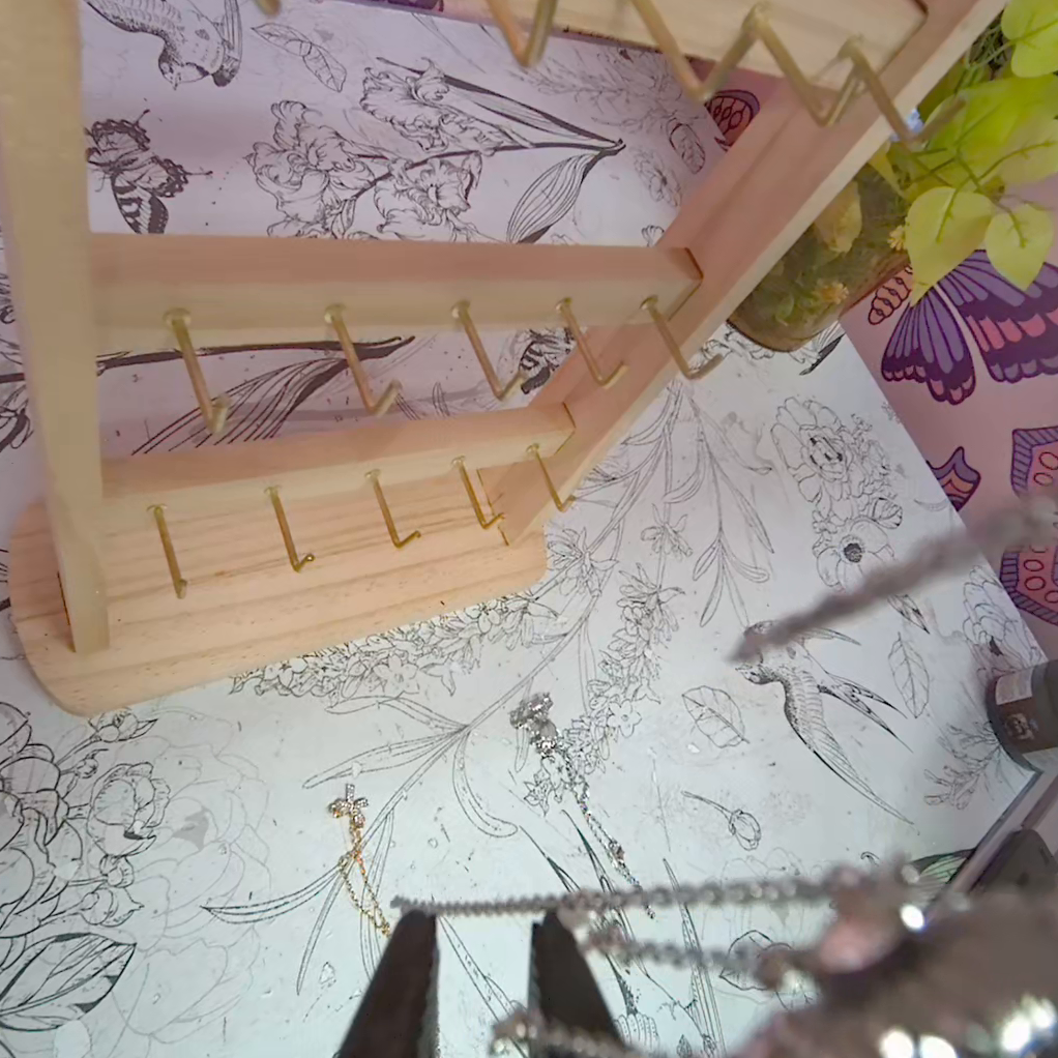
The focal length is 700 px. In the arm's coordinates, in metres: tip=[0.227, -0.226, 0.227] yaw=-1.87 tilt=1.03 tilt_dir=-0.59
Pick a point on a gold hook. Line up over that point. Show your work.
Gold hook: pixel (526, 45)
Spot straight below the gripper: (490, 951)
Gap right in the picture ~ -0.014 m (measured parallel to the ground, though from here the point appears right of the landing spot)
Gap up in the picture ~ 0.115 m
Picture right, in the arm's axes = (cos(yaw), sin(yaw)) = (cos(-1.87), sin(-1.87)) = (-0.295, -0.956)
Picture up, in the arm's axes = (-sin(yaw), cos(yaw)) = (0.956, -0.295)
Move = gap right * picture right + gap up * picture up = -0.014 * (-0.295, -0.956) + 0.115 * (0.956, -0.295) = (0.114, -0.021) m
Goal = tip + move = (0.227, -0.226) + (0.114, -0.021) = (0.341, -0.247) m
Length of the move = sqrt(0.114**2 + (-0.021)**2) = 0.116 m
Lined up before moving (within 0.02 m)? 0.116 >= 0.02, so no
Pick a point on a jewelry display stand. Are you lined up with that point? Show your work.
Jewelry display stand: pixel (257, 502)
Spot straight below the gripper: (490, 951)
Gap right in the picture ~ -0.030 m
Gap up in the picture ~ 0.136 m
Picture right, in the arm's axes = (cos(yaw), sin(yaw)) = (cos(-1.87), sin(-1.87)) = (-0.295, -0.956)
Picture up, in the arm's axes = (-sin(yaw), cos(yaw)) = (0.956, -0.295)
Move = gap right * picture right + gap up * picture up = -0.030 * (-0.295, -0.956) + 0.136 * (0.956, -0.295) = (0.139, -0.011) m
Goal = tip + move = (0.227, -0.226) + (0.139, -0.011) = (0.366, -0.237) m
Length of the move = sqrt(0.139**2 + (-0.011)**2) = 0.139 m
Lined up (within 0.02 m)? 0.139 >= 0.02, so no
